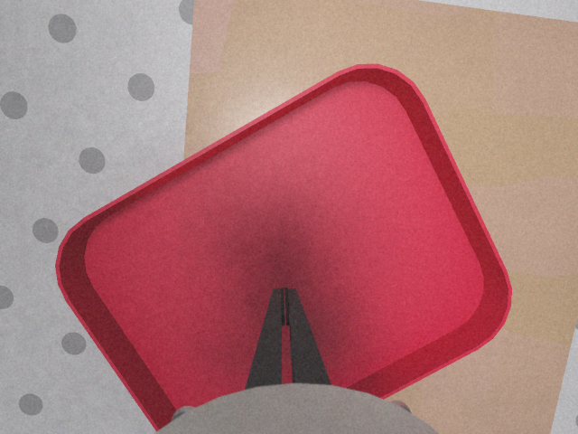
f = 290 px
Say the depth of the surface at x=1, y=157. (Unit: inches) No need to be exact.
Its depth is about 7 inches.
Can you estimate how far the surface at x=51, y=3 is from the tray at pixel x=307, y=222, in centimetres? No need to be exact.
About 20 centimetres, straight-line.
